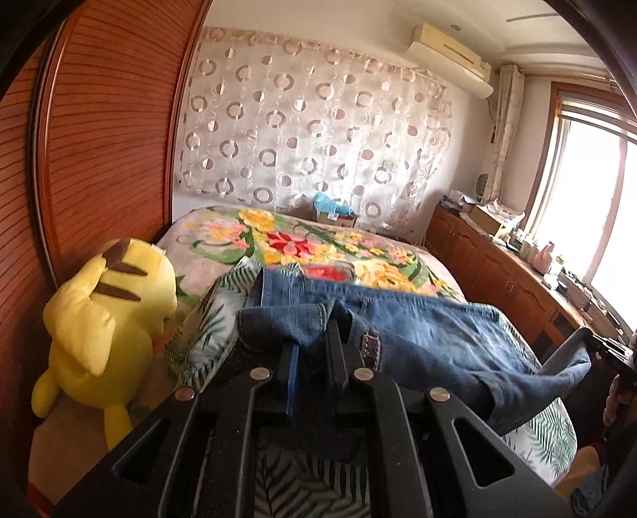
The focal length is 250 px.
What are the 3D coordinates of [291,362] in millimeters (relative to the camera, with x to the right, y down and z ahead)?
(-8, 36, 89)

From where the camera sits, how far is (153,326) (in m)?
0.41

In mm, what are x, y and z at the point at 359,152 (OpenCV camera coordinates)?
(366, -911, 1762)

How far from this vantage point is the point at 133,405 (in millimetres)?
312

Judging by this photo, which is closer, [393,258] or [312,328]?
[312,328]

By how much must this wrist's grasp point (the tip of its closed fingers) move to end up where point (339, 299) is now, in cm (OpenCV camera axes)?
(4.2, 1.3, 24.8)

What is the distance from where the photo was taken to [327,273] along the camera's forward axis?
0.96 m

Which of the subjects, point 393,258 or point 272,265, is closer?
point 272,265

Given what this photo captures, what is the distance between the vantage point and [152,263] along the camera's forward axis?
0.43 m

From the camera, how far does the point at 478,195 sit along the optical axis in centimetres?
185.2

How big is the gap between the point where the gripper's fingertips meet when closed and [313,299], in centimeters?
23.1

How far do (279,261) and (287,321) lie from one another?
852 millimetres

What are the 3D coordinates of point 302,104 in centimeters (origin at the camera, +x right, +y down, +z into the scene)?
(-7.6, -120.7, 152.6)

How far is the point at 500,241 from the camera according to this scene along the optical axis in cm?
139.3

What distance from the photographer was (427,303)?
0.42m

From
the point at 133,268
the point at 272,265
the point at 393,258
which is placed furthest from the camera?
the point at 393,258

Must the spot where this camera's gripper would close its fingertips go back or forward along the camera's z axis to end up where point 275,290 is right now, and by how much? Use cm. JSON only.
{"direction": "forward", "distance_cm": 21.8}

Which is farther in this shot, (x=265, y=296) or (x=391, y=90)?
(x=391, y=90)

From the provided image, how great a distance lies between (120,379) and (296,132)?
182.0 centimetres

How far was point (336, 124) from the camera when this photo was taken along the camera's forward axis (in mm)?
1633

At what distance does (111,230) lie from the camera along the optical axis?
1.801ft

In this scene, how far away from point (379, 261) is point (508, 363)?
87.7cm

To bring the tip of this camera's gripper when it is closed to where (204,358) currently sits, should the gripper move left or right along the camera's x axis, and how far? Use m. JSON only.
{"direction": "left", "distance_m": 0.117}

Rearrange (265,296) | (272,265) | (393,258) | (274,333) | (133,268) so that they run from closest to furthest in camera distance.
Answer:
(274,333)
(265,296)
(133,268)
(272,265)
(393,258)

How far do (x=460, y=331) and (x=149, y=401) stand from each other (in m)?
0.59

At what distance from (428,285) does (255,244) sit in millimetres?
816

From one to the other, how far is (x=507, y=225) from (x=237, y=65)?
232.1 centimetres
